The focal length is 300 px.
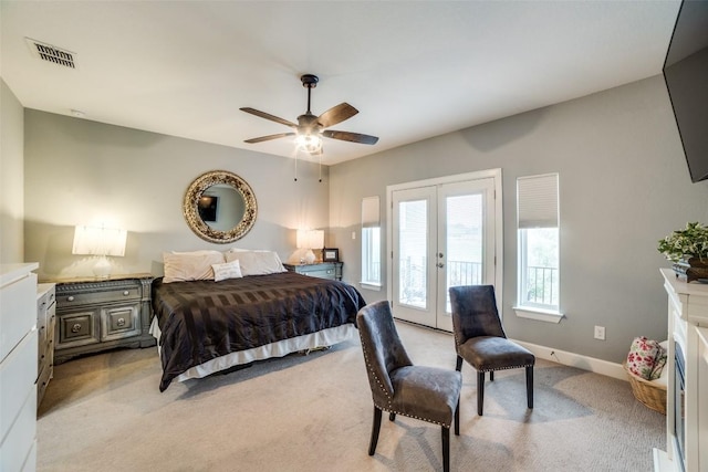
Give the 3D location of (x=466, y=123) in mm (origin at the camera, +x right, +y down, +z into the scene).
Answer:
(1364, -1371, 3654)

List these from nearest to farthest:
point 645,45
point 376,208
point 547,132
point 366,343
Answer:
point 366,343 < point 645,45 < point 547,132 < point 376,208

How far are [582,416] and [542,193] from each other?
80.4 inches

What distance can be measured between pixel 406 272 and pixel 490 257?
1.33 metres

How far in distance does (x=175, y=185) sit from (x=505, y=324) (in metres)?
4.63

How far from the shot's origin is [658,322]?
2.54 m

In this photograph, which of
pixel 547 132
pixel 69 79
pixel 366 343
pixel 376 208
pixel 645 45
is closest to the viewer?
pixel 366 343

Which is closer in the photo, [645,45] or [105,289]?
[645,45]

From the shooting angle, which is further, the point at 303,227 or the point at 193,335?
the point at 303,227

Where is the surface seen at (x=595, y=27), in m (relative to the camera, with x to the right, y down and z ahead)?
(1.57, -1.36, 1.96)

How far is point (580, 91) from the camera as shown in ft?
9.21

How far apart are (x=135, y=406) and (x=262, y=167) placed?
3.64m

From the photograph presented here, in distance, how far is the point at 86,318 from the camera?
317 cm

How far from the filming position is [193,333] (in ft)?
8.05

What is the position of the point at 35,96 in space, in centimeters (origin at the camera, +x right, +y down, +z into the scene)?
(-314, -138, 297)

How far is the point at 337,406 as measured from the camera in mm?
2316

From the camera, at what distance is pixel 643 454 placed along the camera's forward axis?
1781 mm

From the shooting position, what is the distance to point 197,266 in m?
3.86

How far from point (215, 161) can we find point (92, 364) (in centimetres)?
289

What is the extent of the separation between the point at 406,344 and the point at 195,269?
2.81 metres

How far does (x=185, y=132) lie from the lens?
157 inches

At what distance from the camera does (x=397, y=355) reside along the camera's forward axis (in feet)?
6.74

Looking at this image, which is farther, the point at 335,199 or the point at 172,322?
the point at 335,199
